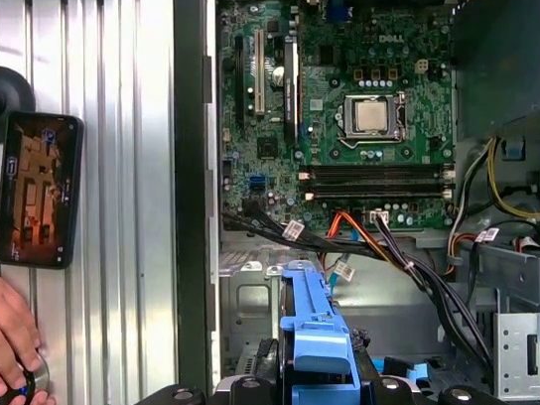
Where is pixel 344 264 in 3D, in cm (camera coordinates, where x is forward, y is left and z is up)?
(37.1, -7.2, -5.9)

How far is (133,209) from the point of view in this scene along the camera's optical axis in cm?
43.7

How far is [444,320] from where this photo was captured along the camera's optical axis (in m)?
0.311

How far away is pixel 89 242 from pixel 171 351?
15.0cm

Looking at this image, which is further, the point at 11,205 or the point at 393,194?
the point at 11,205

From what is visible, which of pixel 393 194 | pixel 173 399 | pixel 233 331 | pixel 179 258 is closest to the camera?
pixel 173 399

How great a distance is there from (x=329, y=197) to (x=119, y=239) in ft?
0.766

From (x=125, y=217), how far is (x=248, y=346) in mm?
195

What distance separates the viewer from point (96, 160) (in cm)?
43.9

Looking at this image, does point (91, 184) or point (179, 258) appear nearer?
point (179, 258)

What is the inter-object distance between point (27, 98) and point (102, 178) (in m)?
0.119

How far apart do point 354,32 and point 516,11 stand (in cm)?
15.6

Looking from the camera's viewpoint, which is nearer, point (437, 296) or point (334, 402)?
point (334, 402)

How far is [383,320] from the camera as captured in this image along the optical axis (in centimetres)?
42.5

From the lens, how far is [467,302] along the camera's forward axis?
0.337 meters

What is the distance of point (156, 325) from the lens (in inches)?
17.18

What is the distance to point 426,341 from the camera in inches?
16.68

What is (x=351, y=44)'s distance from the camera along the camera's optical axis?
16.14 inches

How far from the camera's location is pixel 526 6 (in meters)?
0.286

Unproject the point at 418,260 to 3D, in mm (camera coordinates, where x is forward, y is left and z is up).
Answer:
(362, -140, -55)

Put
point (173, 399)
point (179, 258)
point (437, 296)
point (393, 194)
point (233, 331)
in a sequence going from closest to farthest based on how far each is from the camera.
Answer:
point (173, 399) < point (179, 258) < point (437, 296) < point (393, 194) < point (233, 331)

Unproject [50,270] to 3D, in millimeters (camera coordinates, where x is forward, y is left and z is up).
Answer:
(442, 242, -75)

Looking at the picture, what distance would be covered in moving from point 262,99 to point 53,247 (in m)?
0.275
